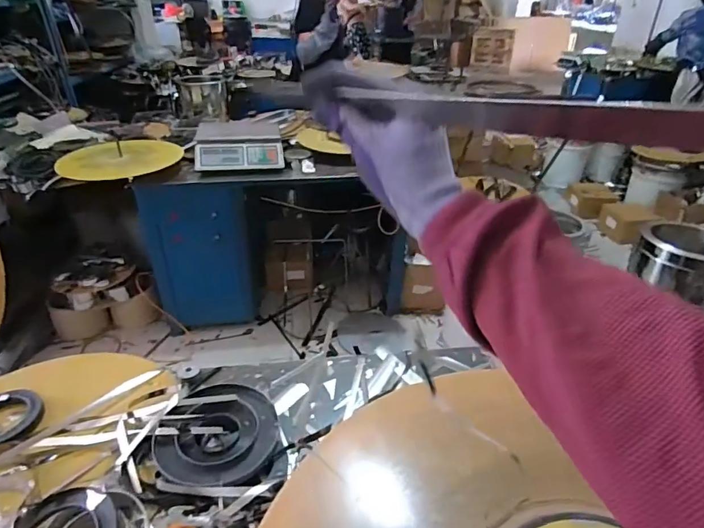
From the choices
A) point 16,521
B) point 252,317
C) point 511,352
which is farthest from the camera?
point 252,317

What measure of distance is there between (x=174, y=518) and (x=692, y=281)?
4.422 feet

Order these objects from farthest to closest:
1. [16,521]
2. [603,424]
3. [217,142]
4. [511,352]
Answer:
[217,142]
[16,521]
[511,352]
[603,424]

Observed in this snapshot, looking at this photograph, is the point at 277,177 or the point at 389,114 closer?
the point at 389,114

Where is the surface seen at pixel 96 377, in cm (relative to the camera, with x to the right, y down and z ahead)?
(-49.5, 22.0, 87.3)

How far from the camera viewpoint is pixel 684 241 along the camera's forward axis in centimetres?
132.0

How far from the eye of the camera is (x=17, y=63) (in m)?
2.125

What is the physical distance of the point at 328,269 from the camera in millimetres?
2272

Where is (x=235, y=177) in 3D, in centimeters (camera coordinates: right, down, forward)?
(-45.0, -33.4, 173.9)

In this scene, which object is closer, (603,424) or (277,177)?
(603,424)

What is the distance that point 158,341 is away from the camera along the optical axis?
6.163 feet

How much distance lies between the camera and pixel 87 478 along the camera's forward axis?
0.653m

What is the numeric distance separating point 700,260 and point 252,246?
1.651 metres

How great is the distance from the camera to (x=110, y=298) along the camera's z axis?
1.934 meters

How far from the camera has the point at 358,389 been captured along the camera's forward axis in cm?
82.8

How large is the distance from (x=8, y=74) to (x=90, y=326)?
48.55 inches

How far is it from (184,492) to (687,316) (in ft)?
2.058

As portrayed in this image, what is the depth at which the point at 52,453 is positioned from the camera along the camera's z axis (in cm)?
70.1

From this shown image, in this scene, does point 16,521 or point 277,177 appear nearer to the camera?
point 16,521

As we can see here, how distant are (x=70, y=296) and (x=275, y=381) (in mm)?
1454

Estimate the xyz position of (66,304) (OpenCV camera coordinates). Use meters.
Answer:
(-1.184, 0.168, 1.865)

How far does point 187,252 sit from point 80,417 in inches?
43.67

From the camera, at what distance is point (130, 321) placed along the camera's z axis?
1.962 meters
